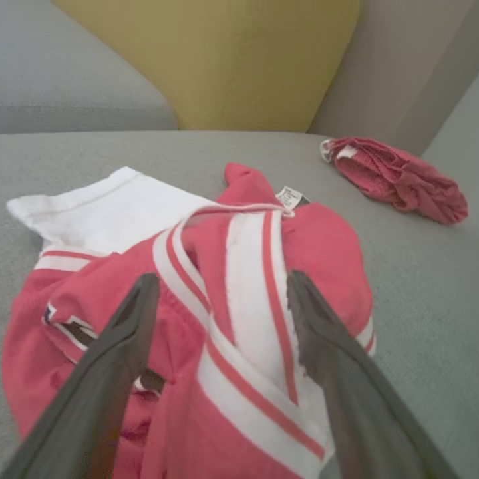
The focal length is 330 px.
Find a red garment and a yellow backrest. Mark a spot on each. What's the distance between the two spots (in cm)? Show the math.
Red garment: pixel (396, 178), depth: about 39.5 cm
Yellow backrest: pixel (239, 57), depth: about 56.1 cm
Gap in the image plane: about 31.0 cm
Depth gap = 56.1 - 39.5 = 16.6 cm
Distance = sqrt(gap in the image plane^2 + depth gap^2) = sqrt(31.0^2 + 16.6^2) = 35.2 cm
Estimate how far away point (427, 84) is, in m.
0.619
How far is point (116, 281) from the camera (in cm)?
14.7
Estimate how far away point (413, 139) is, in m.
0.746
